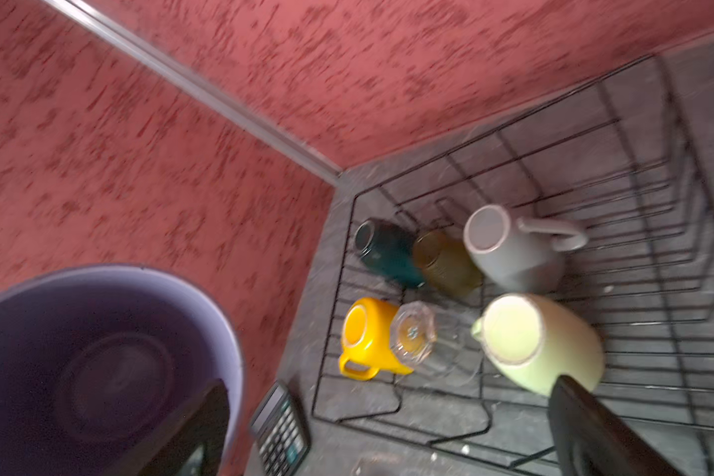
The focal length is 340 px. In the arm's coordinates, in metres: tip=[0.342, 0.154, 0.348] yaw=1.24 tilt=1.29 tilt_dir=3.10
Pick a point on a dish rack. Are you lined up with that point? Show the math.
Dish rack: at (594, 159)
Going straight down, the gripper lands at: (672, 475)
Error right in the picture ≈ 0.058 m, after correcting for the viewing angle (in raw pixels, the point is left of the landing spot)
Error up in the picture ≈ 0.304 m
Picture right, in the arm's axes = (cos(yaw), sin(yaw)) = (cos(1.24), sin(1.24)) = (0.325, 0.946)
Picture up, in the arm's axes = (-sin(yaw), cos(yaw)) = (-0.946, 0.325)
Move = error right × picture right + error up × picture up = 0.058 × (0.325, 0.946) + 0.304 × (-0.946, 0.325) = (-0.269, 0.154) m
Goal = tip + move = (0.342, 0.154) + (-0.269, 0.154) = (0.073, 0.308) m
Length of the move = √((-0.269)² + 0.154²) = 0.310 m
Lined up (within 0.02 m)? 0.310 ≥ 0.02, so no
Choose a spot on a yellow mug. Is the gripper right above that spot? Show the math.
Yellow mug: at (365, 337)
Going straight down, the gripper lands at: (672, 475)
Error right in the picture ≈ -0.239 m
Error up in the picture ≈ 0.133 m
Picture right, in the arm's axes = (cos(yaw), sin(yaw)) = (cos(1.24), sin(1.24)) = (0.325, 0.946)
Picture up, in the arm's axes = (-sin(yaw), cos(yaw)) = (-0.946, 0.325)
Move = error right × picture right + error up × picture up = -0.239 × (0.325, 0.946) + 0.133 × (-0.946, 0.325) = (-0.203, -0.183) m
Goal = tip + move = (0.342, 0.154) + (-0.203, -0.183) = (0.139, -0.029) m
Length of the move = √((-0.203)² + (-0.183)²) = 0.273 m
Lined up (within 0.02 m)? 0.273 ≥ 0.02, so no
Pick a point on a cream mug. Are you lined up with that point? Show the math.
Cream mug: at (537, 342)
Going straight down, the gripper lands at: (672, 475)
Error right in the picture ≈ -0.030 m
Error up in the picture ≈ 0.075 m
Picture right, in the arm's axes = (cos(yaw), sin(yaw)) = (cos(1.24), sin(1.24)) = (0.325, 0.946)
Picture up, in the arm's axes = (-sin(yaw), cos(yaw)) = (-0.946, 0.325)
Move = error right × picture right + error up × picture up = -0.030 × (0.325, 0.946) + 0.075 × (-0.946, 0.325) = (-0.081, -0.004) m
Goal = tip + move = (0.342, 0.154) + (-0.081, -0.004) = (0.261, 0.150) m
Length of the move = √((-0.081)² + (-0.004)²) = 0.081 m
Lined up (within 0.02 m)? 0.081 ≥ 0.02, so no
